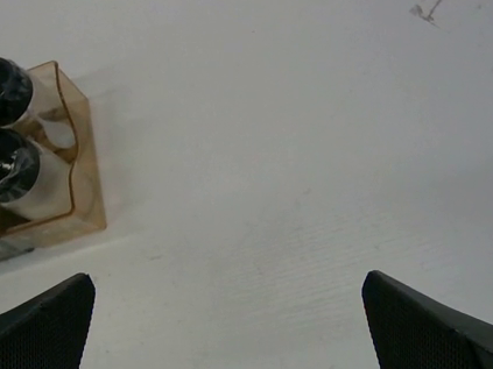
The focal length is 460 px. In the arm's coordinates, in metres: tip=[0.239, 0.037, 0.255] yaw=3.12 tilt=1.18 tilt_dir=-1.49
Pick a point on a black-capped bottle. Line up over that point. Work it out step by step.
Black-capped bottle: pixel (12, 172)
Spot straight below the gripper: (304, 323)
Offset right in the image ≈ -0.205 m
Offset up in the image ≈ 0.108 m
Image right, in the arm's axes = (cos(yaw), sin(yaw)) = (cos(3.12), sin(3.12)) = (-1.000, 0.022)
Image up, in the arm's axes = (-sin(yaw), cos(yaw)) = (-0.022, -1.000)
Move = offset right × image right + offset up × image up = -0.205 × (-1.000, 0.022) + 0.108 × (-0.022, -1.000) = (0.203, -0.113) m
New position = tip + move = (0.239, 0.037) + (0.203, -0.113) = (0.442, -0.076) m
Length of the move = √(0.203² + (-0.113)²) = 0.232 m
Already lined up (within 0.02 m)? 0.232 ≥ 0.02, so no
